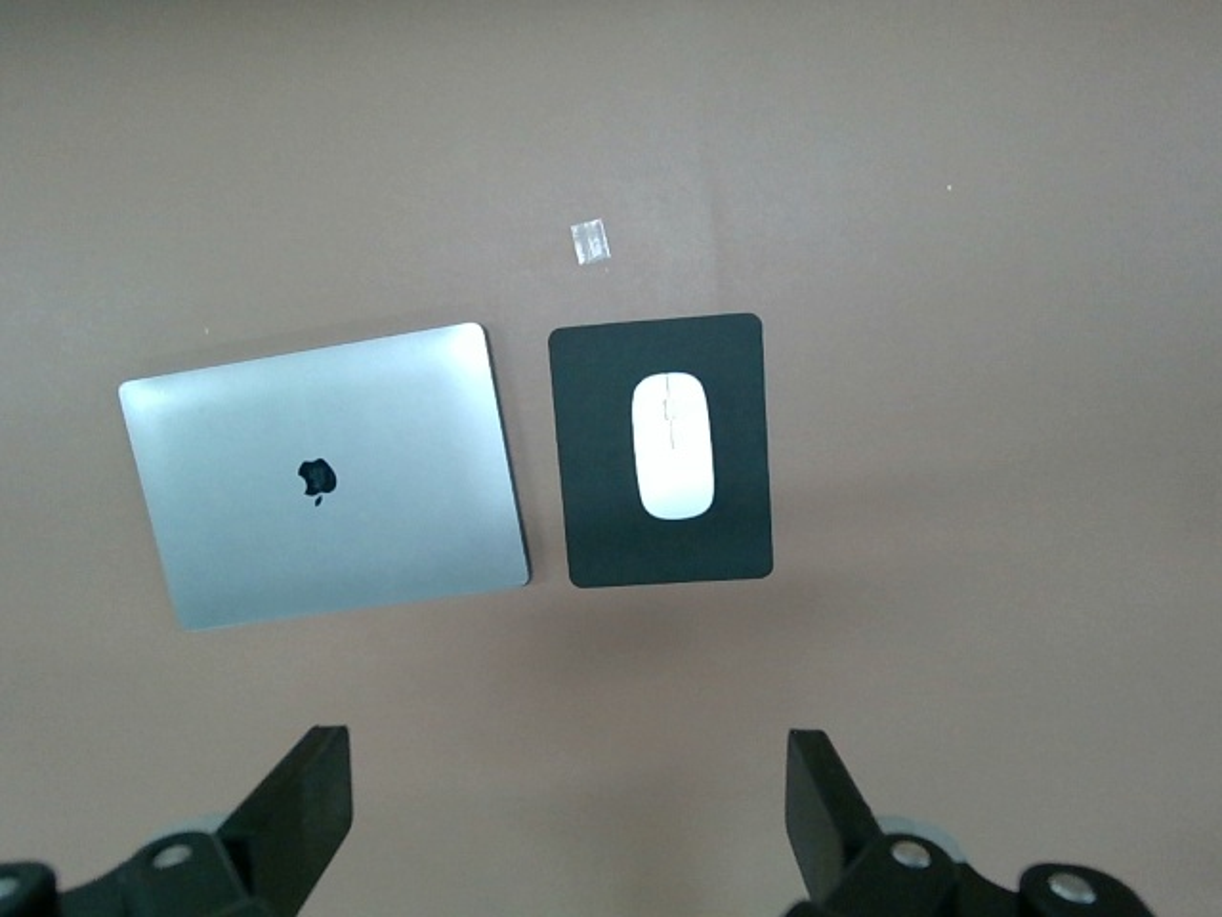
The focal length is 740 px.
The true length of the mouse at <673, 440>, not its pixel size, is 11 centimetres.
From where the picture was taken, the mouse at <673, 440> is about 57 centimetres away.
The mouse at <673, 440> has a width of 6 centimetres.
